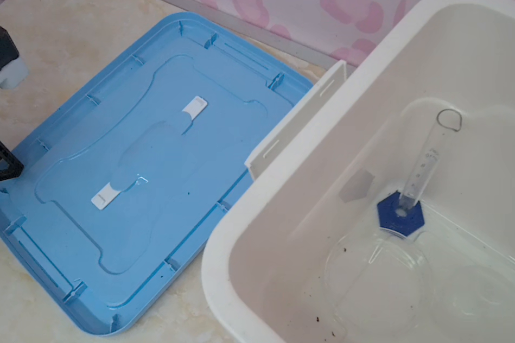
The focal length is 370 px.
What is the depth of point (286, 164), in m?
0.185
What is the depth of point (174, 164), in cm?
39.7
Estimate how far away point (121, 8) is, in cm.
51.5
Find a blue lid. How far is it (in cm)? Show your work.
Position in the image: (122, 192)
Edge pixels: (36, 279), (248, 43)
Apparent span = √((248 - 36)² + (279 - 43)²) = 317 px
Real span ≈ 34.1 cm
Distance from the camera = focal length × real span / apparent span = 370 × 34.1 / 317 = 39.8 cm
